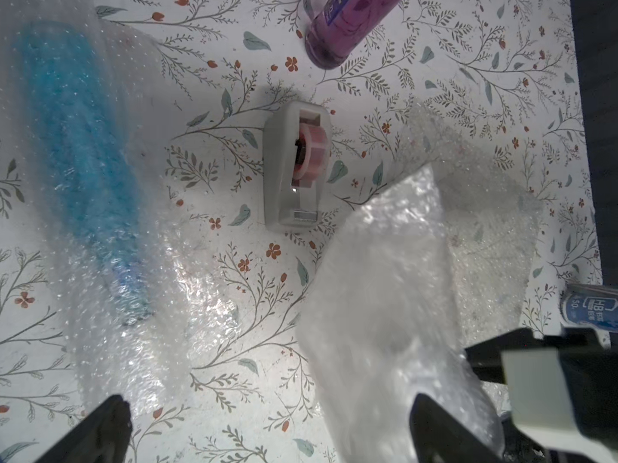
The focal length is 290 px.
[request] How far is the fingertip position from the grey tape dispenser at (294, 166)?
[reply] 8.7 in
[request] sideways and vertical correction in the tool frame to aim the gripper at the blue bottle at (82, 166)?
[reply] 5.1 in left, then 1.7 in up
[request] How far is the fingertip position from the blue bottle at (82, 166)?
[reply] 7.7 in
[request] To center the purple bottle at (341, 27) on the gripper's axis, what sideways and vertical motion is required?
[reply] 2.9 in right, then 5.5 in up
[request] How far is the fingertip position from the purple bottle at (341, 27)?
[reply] 12.8 in
